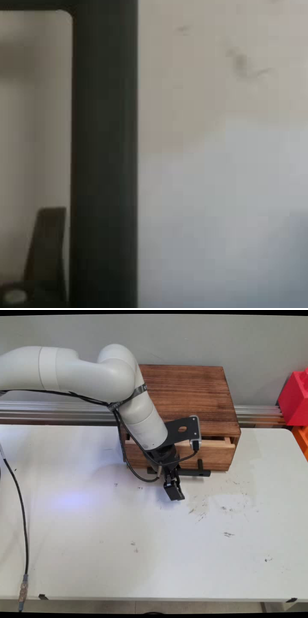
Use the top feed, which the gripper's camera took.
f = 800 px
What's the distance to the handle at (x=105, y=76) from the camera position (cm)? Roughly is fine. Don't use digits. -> fifteen centimetres
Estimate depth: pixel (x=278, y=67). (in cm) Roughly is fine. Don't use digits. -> twenty-five centimetres
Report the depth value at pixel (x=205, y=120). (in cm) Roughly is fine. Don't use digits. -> twenty-five centimetres
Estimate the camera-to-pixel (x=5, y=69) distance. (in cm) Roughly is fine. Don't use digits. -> twenty-five centimetres
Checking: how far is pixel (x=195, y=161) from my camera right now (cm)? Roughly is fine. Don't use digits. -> twenty-five centimetres
